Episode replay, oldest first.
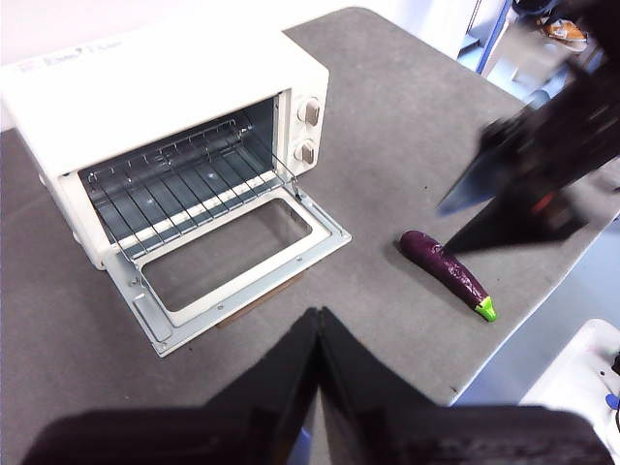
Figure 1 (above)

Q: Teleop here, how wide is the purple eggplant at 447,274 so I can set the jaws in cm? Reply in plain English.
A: 3.9 cm
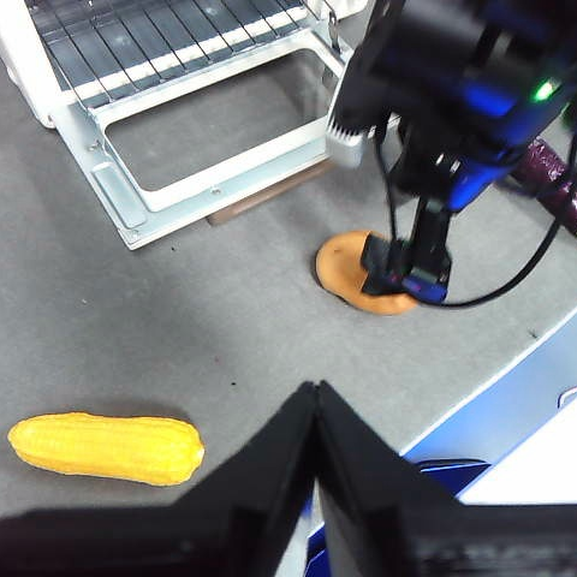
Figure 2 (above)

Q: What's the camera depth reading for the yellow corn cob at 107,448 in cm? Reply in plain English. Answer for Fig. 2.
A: It's 37.8 cm away.
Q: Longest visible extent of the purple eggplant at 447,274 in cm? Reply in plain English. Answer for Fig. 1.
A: I'd say 15.8 cm.
